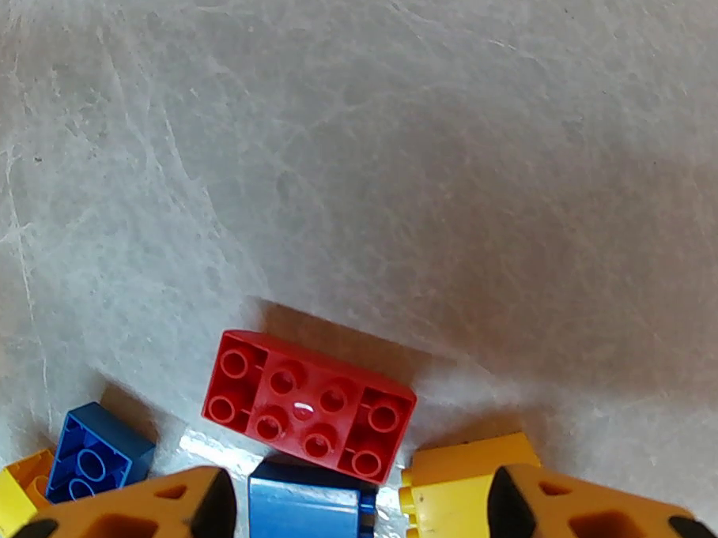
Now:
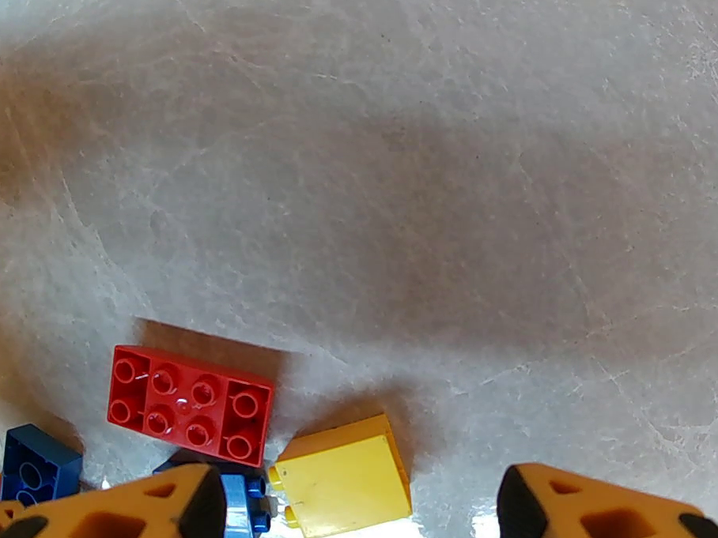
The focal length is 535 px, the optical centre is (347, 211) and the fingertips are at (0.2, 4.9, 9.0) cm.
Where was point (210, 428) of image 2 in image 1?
[333, 439]
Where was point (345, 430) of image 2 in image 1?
[477, 446]
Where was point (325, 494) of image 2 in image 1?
[461, 522]
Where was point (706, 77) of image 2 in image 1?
out of view
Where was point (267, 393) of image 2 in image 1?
[410, 405]
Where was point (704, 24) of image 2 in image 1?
out of view
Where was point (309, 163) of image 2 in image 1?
[479, 142]
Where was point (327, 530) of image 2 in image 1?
out of view
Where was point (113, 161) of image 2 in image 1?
[234, 106]
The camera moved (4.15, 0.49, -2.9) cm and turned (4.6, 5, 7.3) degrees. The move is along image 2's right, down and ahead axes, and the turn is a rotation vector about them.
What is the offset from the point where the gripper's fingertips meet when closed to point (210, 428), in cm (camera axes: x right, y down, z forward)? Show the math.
In image 1: (333, 439)
Lens distortion: too large to triangulate
Depth by eye: about 17.4 cm
Right of the camera: about -4.9 cm
Down from the camera: about 7.7 cm
Offset = (right, down, depth) - fingertips = (-4.9, 7.7, 17.4) - (0.2, 4.9, 9.0) = (-5.1, 2.8, 8.4) cm
Would closing now pinch that exact spot? no
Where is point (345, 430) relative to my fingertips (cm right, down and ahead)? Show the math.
In image 1: (477, 446)
Lens distortion: too large to triangulate
Depth by eye: about 18.2 cm
Right of the camera: about -0.1 cm
Down from the camera: about 7.9 cm
Offset = (right, down, depth) - fingertips = (-0.1, 7.9, 18.2) - (0.2, 4.9, 9.0) = (-0.3, 3.0, 9.2) cm
Would closing now pinch that exact spot? no
